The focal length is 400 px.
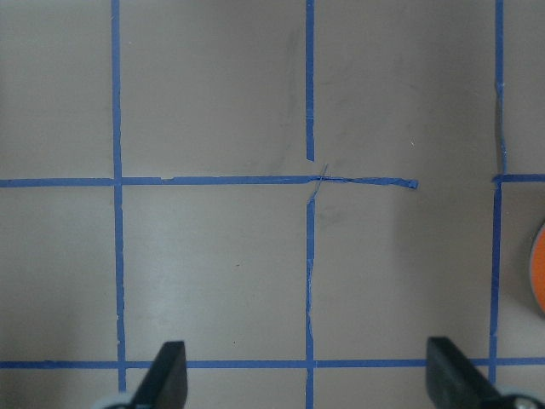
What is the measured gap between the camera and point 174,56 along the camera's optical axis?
49.2cm

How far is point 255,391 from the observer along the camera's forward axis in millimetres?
515

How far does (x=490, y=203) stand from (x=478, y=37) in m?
0.207

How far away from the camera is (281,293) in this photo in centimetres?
50.8

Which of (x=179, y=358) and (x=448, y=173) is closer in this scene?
(x=179, y=358)

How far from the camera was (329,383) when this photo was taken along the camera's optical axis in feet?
1.685

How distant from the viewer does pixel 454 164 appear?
19.61 inches

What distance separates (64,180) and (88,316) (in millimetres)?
178

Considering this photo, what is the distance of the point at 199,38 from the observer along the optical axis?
491 mm

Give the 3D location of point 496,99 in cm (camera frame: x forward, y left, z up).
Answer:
(49.3, -28.0, 13.3)

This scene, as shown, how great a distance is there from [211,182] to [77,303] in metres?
0.235

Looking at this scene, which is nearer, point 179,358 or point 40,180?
point 179,358

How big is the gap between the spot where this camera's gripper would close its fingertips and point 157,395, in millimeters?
66

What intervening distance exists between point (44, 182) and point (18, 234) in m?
0.076

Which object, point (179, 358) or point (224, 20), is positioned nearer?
point (179, 358)

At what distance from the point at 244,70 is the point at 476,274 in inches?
15.44

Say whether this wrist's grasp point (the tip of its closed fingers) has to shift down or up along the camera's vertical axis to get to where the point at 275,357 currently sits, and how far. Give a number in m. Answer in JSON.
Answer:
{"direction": "down", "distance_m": 0.139}

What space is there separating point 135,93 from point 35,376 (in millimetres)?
391

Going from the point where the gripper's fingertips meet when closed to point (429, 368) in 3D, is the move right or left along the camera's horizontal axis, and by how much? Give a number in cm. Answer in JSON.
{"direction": "right", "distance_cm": 4.4}

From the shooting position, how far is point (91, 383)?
1.690 feet

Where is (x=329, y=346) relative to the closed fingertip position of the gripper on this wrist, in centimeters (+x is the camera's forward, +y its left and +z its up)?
(35.1, -6.1, -12.4)

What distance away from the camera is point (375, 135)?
49.6cm

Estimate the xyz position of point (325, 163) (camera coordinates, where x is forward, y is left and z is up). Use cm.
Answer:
(49.9, -6.6, 5.4)

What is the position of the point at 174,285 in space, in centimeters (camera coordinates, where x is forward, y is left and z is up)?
(50.8, 12.7, -10.3)

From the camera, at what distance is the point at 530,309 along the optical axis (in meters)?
0.508
